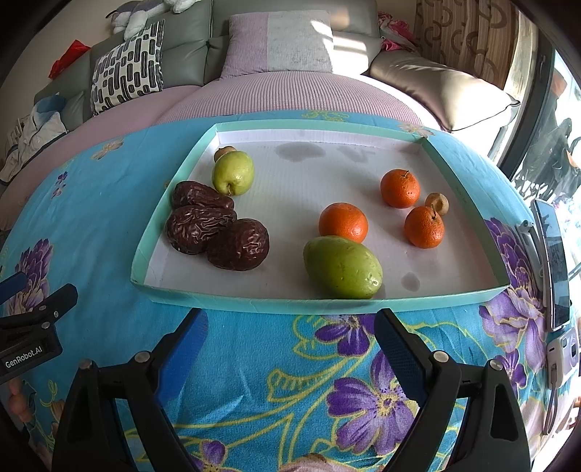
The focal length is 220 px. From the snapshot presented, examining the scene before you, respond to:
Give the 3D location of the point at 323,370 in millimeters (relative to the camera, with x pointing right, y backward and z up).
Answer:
(20, -118, -72)

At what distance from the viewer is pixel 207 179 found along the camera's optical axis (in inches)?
8.70

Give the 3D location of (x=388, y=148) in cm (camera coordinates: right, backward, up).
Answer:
(13.7, -26.4, 14.0)

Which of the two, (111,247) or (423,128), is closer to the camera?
(111,247)

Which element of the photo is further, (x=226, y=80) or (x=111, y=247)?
(x=226, y=80)

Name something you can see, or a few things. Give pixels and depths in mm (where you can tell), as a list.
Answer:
- charger (561, 353)
- teal-rimmed shallow tray (254, 302): 119 mm
- green pear (232, 173): 176 mm
- phone (553, 265)
- green mango (343, 267): 122 mm

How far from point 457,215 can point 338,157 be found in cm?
15.5

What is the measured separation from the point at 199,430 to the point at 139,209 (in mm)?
219

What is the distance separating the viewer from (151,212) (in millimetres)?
200

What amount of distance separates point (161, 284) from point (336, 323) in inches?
5.21

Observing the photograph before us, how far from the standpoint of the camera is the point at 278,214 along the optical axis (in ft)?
0.62

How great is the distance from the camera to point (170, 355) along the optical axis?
68mm

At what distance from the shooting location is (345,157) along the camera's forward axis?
0.804 feet

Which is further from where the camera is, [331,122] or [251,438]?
[331,122]

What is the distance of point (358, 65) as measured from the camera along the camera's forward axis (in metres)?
0.65

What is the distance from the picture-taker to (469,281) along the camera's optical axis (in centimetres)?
14.9

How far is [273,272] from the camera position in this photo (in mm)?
158

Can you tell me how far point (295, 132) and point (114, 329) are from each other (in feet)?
0.96
